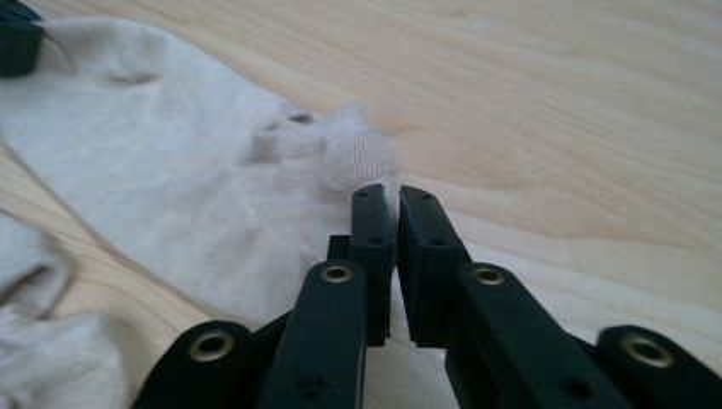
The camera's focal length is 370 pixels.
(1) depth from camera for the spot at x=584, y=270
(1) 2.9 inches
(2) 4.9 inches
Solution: (2)
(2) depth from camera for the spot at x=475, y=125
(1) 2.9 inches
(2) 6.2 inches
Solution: (2)
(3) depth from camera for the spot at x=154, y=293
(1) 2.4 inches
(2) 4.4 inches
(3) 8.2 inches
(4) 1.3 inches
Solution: (2)
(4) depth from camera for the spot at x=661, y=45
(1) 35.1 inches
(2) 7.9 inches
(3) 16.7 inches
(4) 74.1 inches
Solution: (2)
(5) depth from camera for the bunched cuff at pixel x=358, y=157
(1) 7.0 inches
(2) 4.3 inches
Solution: (2)
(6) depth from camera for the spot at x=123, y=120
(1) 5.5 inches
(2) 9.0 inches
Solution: (1)
